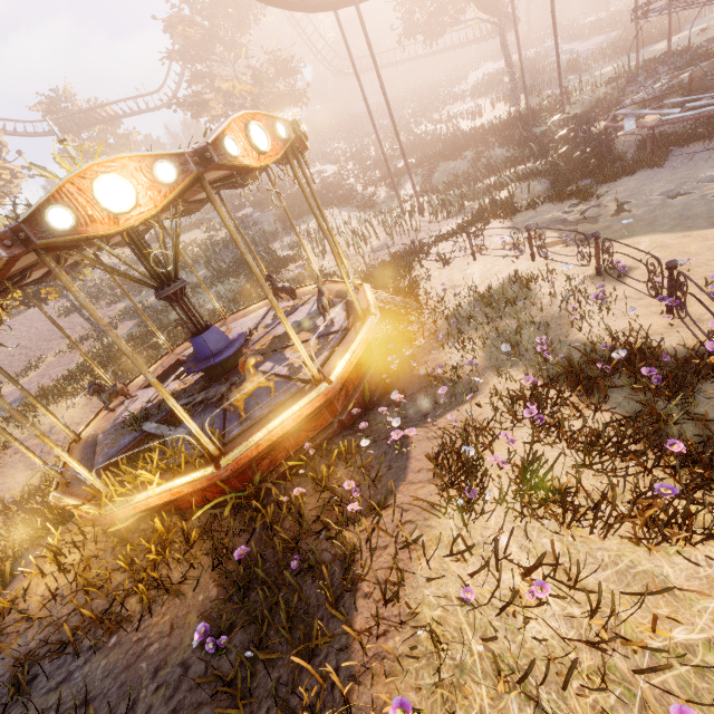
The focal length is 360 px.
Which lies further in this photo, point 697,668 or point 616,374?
point 616,374

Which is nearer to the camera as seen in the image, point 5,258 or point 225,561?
point 5,258

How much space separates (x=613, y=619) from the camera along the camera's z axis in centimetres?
296

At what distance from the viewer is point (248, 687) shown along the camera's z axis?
3.57 meters

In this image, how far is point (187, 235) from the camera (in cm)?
3266

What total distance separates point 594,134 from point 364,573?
2284 centimetres

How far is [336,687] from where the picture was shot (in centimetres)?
316

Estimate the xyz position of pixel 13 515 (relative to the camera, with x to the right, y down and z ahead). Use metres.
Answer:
(-7.76, 3.60, 8.08)

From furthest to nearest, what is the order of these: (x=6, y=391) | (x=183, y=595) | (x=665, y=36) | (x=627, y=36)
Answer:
(x=627, y=36) > (x=665, y=36) > (x=6, y=391) > (x=183, y=595)

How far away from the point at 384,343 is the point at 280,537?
18.5 ft

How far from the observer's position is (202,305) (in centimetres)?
1838

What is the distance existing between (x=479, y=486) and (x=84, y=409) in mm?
13102

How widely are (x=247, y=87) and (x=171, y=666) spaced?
34.9 m

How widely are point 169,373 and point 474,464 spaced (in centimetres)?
942

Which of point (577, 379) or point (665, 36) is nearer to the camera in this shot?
point (577, 379)

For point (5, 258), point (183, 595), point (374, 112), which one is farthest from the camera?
point (374, 112)

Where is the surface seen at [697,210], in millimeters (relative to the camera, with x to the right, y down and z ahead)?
(7854, -3381, 8227)

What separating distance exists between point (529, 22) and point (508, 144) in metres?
49.9

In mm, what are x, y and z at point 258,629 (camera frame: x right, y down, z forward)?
(-1074, 2967, 3883)

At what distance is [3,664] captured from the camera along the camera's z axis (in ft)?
15.4

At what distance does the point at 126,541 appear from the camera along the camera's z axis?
5668 mm

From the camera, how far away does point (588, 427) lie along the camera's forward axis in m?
4.52

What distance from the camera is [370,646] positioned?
3.27m
